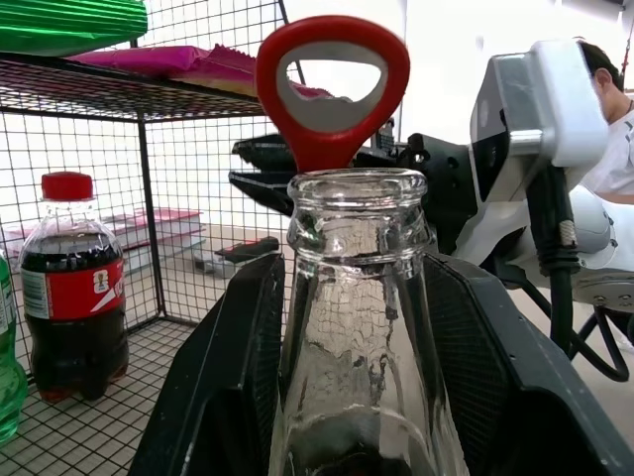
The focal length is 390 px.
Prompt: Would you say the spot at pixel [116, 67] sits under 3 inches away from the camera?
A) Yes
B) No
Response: B

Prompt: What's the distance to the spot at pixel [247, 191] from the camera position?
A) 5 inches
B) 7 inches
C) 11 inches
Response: B

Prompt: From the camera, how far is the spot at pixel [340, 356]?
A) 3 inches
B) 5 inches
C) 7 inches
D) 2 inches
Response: A

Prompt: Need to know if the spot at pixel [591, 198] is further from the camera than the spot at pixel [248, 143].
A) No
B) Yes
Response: B

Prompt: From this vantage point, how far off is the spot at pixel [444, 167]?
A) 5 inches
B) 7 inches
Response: B

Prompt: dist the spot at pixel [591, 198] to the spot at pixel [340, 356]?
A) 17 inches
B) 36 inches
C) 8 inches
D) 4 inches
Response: C

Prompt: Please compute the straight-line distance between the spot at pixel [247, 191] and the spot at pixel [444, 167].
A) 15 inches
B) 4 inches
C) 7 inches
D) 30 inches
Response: B

